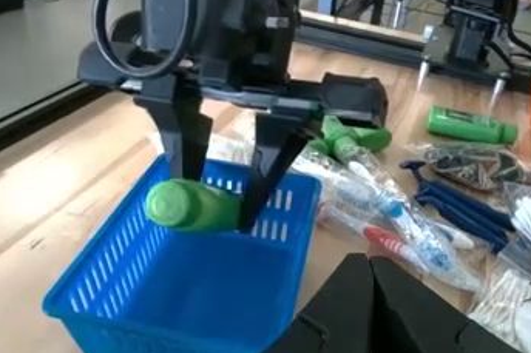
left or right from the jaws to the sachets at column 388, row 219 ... right
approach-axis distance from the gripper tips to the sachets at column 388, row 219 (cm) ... 26.4
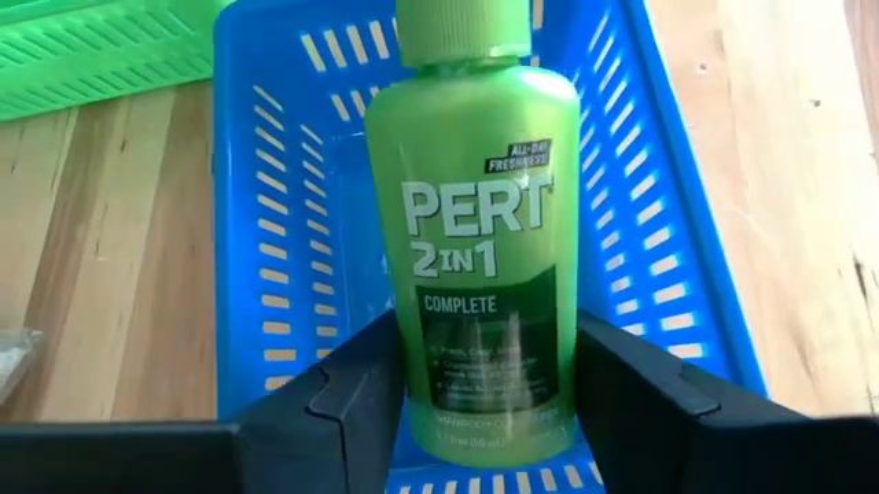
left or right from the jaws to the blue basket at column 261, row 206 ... left
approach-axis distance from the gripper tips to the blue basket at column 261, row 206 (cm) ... 2.3
